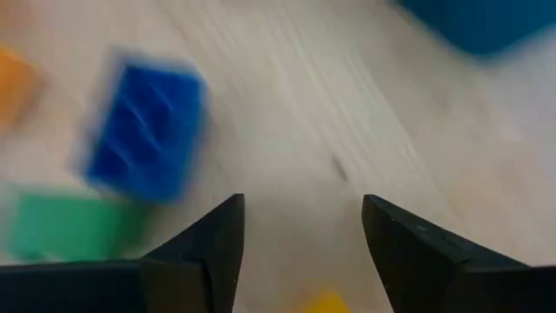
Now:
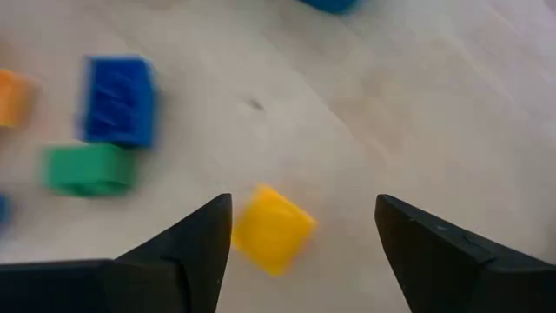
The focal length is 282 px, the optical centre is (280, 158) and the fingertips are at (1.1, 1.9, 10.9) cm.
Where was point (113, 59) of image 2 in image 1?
[156, 68]
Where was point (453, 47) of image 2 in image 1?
out of view
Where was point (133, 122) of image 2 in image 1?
[159, 167]
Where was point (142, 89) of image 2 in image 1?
[185, 123]
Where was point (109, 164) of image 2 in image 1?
[105, 234]
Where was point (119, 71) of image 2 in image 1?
[159, 87]
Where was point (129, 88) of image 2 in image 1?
[166, 115]
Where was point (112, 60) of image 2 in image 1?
[154, 69]
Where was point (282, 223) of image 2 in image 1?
out of view
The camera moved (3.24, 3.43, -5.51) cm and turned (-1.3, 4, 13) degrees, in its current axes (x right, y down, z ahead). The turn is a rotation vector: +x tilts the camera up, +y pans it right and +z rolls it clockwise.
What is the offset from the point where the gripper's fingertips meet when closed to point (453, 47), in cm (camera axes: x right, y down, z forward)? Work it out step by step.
Match in image 1: out of view, so can't triangulate
Estimated depth ~ 19.6 cm
Right of the camera = (x - centre x) * depth / focal length = (453 - 280) * 19.6 / 282 = 12.0 cm
Down from the camera = (y - centre y) * depth / focal length = (47 - 158) * 19.6 / 282 = -7.7 cm
Offset = (right, down, depth) - fingertips = (12.0, -7.7, 19.6) - (1.1, 1.9, 10.9) = (10.9, -9.6, 8.7) cm
Would closing now pinch that exact spot? no
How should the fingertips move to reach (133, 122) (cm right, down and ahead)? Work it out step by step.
Match in image 1: (159, 167)
Lens distortion: small
Corrected for the turn = (159, 167) rotated by (1.3, -4, -13) degrees = (140, 191)
Parallax in y = 191 - 122 = 69 px
Pixels from centre = 191 - 158 = 33 px
Depth = (focal length * move down - pixels from centre * move ahead) / parallax = (282 * 3.43 - 33 * (-5.51)) / 69 = (967.26 - (-181.83)) / 69 = 1149.09 / 69 = 16.7 cm
Right of the camera = (x - centre x) * depth / focal length = (133 - 280) * 16.7 / 282 = -8.7 cm
Down from the camera = (y - centre y) * depth / focal length = (122 - 158) * 16.7 / 282 = -2.1 cm
Offset = (right, down, depth) - fingertips = (-8.7, -2.1, 16.7) - (1.1, 1.9, 10.9) = (-9.8, -4.0, 5.8) cm
Would closing now pinch that exact spot? no
